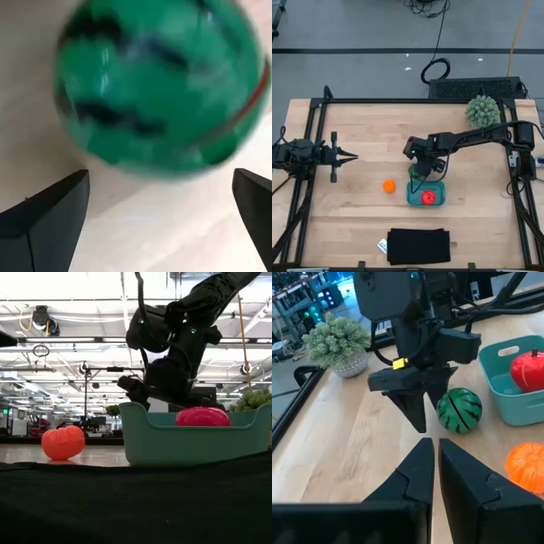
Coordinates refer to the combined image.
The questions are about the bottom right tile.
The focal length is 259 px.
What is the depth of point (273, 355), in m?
4.299
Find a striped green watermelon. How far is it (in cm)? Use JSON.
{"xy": [459, 410], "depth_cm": 34.2}
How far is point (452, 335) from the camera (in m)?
0.318
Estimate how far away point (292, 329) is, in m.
4.486
